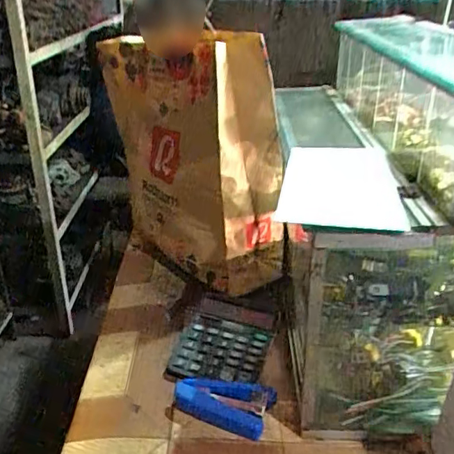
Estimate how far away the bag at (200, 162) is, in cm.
86.1
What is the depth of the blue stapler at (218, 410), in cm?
60.6
